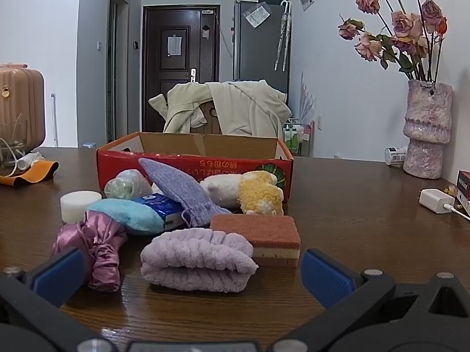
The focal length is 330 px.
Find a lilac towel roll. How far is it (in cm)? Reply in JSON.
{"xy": [198, 257], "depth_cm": 27.7}
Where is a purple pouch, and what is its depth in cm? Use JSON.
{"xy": [180, 190], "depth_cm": 42.1}
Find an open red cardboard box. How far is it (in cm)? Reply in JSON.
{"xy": [193, 163], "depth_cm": 52.5}
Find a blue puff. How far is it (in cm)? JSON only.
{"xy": [126, 214], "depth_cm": 36.2}
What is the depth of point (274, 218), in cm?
38.3
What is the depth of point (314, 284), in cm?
11.6
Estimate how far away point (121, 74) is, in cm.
418.1
